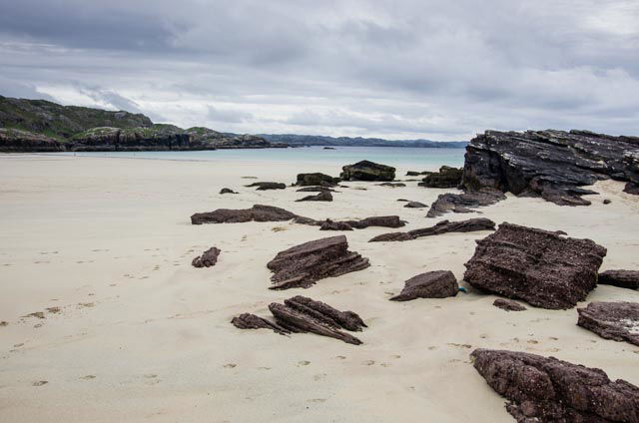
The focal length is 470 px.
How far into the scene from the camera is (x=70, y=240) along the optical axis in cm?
1137

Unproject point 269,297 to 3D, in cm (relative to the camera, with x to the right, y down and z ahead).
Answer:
(-79, 135, 732)

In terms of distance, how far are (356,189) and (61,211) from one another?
53.1 ft

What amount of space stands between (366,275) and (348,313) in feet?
7.35

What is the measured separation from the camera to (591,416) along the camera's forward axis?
367 cm

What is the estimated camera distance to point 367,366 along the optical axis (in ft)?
15.9

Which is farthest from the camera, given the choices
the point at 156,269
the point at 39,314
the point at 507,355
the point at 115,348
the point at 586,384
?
the point at 156,269

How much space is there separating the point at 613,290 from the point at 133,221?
12.7 meters

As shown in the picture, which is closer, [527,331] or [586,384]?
[586,384]

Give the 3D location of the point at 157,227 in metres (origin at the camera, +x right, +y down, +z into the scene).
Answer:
(-4.71, 0.48, 13.60)

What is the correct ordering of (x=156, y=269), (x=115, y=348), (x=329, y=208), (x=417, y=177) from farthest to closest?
(x=417, y=177)
(x=329, y=208)
(x=156, y=269)
(x=115, y=348)

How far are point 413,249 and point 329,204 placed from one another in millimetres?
10166

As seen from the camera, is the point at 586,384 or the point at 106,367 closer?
the point at 586,384

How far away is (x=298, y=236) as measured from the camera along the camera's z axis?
1214 cm

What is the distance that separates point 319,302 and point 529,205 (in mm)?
16706

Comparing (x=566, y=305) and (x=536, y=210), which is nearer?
(x=566, y=305)

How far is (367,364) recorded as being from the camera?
16.1ft

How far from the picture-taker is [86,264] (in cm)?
911

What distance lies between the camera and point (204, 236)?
12195mm

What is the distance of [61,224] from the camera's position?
1366 cm

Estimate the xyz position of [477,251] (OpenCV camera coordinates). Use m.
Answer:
(2.63, 0.67, 7.79)

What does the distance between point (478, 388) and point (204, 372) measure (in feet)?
8.77

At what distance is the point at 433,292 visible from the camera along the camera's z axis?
23.7 ft
